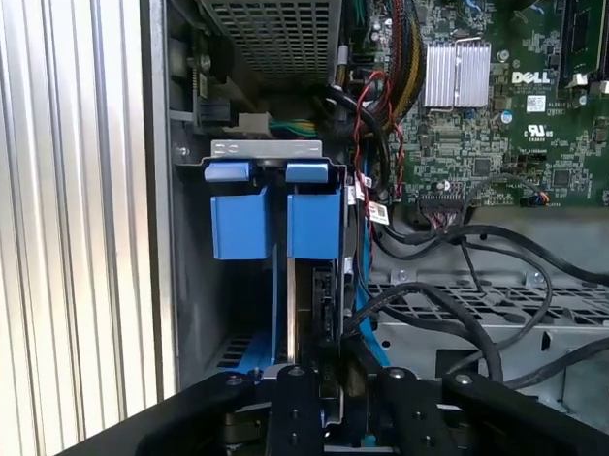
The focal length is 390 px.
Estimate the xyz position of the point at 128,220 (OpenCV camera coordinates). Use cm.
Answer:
(-14.7, -0.6, 31.9)

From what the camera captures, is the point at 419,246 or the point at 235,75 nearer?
the point at 235,75

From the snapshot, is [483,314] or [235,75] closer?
[235,75]

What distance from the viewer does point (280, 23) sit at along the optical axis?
161 mm

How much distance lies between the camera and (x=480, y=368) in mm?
213

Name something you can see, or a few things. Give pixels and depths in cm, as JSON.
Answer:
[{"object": "disk", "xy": [312, 222], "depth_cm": 15.4}]

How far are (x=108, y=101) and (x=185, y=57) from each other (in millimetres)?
187

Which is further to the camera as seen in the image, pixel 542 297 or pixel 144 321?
pixel 144 321

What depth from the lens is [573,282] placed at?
28.9cm

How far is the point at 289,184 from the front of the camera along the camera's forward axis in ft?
0.510

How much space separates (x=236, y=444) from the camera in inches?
3.56

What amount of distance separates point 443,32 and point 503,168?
107mm

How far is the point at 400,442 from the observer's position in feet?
0.238

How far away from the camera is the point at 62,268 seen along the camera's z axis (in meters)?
0.323

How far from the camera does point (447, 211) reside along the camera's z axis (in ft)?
0.927

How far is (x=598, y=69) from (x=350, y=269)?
213mm

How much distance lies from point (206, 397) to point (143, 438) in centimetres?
1.8

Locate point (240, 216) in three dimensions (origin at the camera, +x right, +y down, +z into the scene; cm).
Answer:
(-2.6, -0.5, 15.5)
